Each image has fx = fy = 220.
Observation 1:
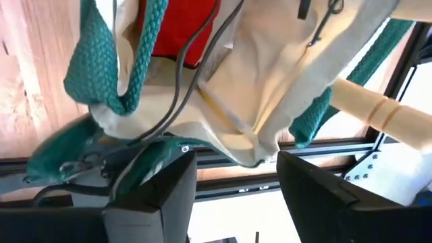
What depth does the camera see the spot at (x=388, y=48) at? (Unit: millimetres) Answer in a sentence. It's about 152 mm away.
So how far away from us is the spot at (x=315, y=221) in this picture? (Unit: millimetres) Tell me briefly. Looks like 73 mm.
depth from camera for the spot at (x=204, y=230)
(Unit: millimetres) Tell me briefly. Looks like 348 mm.
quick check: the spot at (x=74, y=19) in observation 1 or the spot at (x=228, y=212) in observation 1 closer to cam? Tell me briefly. The spot at (x=74, y=19) in observation 1, it seems.
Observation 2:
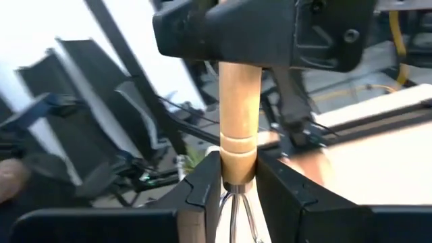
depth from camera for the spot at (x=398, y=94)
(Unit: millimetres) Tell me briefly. About 670 mm from the camera.
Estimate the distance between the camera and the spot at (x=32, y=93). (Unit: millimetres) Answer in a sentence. The spot at (x=32, y=93) sits about 2577 mm away.
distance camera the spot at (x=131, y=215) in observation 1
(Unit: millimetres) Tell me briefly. Depth: 42 mm.
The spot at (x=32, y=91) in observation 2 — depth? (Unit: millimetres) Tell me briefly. About 2568 mm.
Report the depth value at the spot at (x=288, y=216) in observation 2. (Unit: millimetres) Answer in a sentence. I'd estimate 68 mm.
